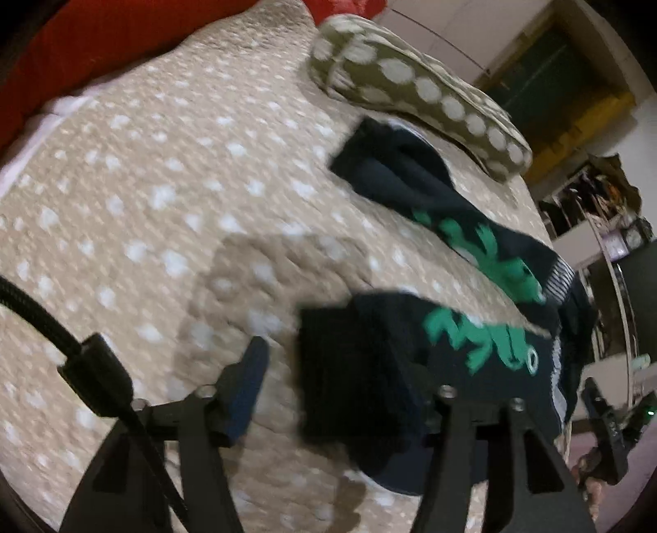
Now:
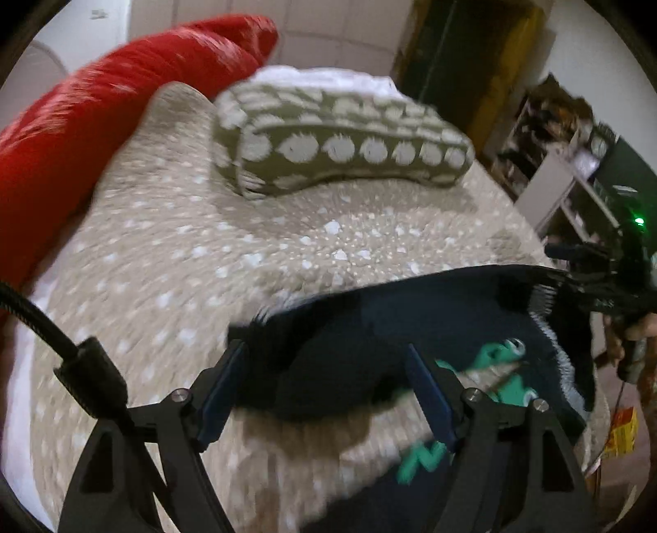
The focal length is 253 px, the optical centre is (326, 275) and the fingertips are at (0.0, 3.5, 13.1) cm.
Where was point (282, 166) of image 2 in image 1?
[376, 77]
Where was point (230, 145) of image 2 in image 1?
[338, 44]
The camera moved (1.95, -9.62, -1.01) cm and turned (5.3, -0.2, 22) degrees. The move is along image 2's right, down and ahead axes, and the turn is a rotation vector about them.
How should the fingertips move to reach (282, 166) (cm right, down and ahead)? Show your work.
In image 1: (376, 77)
Lens distortion: too large to triangulate
Depth by eye: about 25.6 cm
Right of the camera: about -4.8 cm
Down from the camera: about -12.0 cm
Offset = (right, down, depth) - fingertips = (-4.8, -12.0, 25.6) - (0.0, 3.5, 13.1) = (-4.8, -15.5, 12.5) cm
Between the fingers? no
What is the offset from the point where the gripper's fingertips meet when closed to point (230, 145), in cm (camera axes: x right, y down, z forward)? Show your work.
In image 1: (338, 44)
Lens distortion: too large to triangulate
Depth by eye: about 23.8 cm
Right of the camera: about -10.6 cm
Down from the camera: about -14.4 cm
Offset = (right, down, depth) - fingertips = (-10.6, -14.4, 23.8) - (0.0, 3.5, 13.1) = (-10.6, -17.9, 10.7) cm
Between the fingers? no
